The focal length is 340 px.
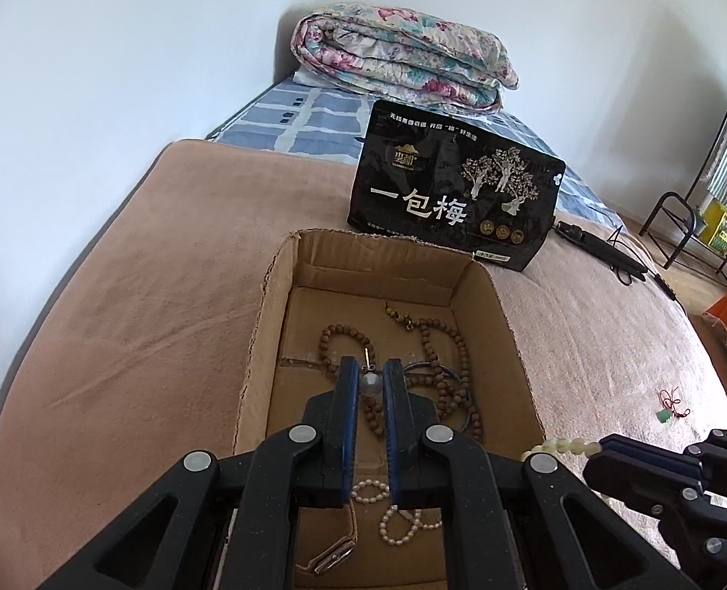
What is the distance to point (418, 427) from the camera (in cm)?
8.5

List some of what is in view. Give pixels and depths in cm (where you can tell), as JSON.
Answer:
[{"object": "pearl earring", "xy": [371, 383], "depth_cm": 12.3}, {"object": "black snack bag", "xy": [455, 194], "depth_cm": 35.6}, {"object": "folded floral quilt", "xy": [400, 56], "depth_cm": 86.2}, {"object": "brown-strap watch", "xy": [334, 556], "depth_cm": 14.0}, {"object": "small pearl bracelet", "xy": [400, 523]}, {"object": "green pendant", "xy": [672, 408]}]

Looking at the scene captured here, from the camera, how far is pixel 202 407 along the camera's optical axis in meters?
0.209

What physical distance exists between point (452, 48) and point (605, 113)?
118.0 cm

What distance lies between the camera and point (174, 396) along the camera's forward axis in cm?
20.8

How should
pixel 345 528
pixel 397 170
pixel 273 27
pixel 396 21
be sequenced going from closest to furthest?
pixel 345 528
pixel 397 170
pixel 273 27
pixel 396 21

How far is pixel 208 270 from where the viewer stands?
11.71 inches

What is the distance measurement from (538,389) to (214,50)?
2.315 ft

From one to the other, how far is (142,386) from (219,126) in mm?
595

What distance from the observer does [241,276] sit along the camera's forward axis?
11.86 inches

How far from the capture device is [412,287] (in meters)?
0.308

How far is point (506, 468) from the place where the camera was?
0.226 ft

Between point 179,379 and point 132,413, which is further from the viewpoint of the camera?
point 179,379

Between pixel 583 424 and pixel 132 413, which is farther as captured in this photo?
pixel 583 424

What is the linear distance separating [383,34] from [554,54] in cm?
99.4

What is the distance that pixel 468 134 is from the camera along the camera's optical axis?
0.322 meters

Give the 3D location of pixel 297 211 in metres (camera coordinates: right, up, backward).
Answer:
(-0.079, 0.100, -0.394)

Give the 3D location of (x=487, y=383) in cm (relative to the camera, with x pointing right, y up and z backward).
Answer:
(9.5, -6.9, -24.3)
